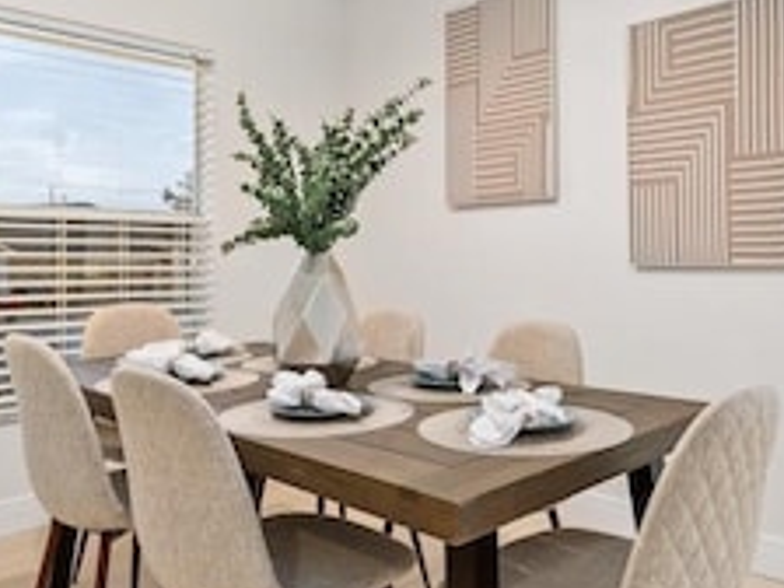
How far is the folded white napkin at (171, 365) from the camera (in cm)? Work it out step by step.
Opposite edges: (130, 350), (223, 375)
Actual size ≈ 24.9 cm
Size in the image = sqrt((223 - 130)^2 + (375 - 350)^2) = 96 px
Focal length ≈ 820 px
Depth = focal length * actual size / size in the image = 820 * 24.9 / 96 = 212.7 cm
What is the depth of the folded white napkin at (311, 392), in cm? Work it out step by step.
Opposite edges: (266, 399), (368, 402)
Actual size ≈ 20.8 cm
Size in the image = sqrt((368 - 266)^2 + (402 - 399)^2) = 102 px
Depth = focal length * actual size / size in the image = 820 * 20.8 / 102 = 167.2 cm
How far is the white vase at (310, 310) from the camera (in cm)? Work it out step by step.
Opposite edges: (331, 252), (338, 385)
Actual size ≈ 35.0 cm
Size in the image = sqrt((338 - 331)^2 + (385 - 252)^2) = 133 px
Depth = focal length * actual size / size in the image = 820 * 35.0 / 133 = 215.8 cm
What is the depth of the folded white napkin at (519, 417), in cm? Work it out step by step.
Opposite edges: (466, 437), (568, 408)
Actual size ≈ 19.3 cm
Size in the image = sqrt((568 - 466)^2 + (437 - 408)^2) = 106 px
Depth = focal length * actual size / size in the image = 820 * 19.3 / 106 = 149.3 cm
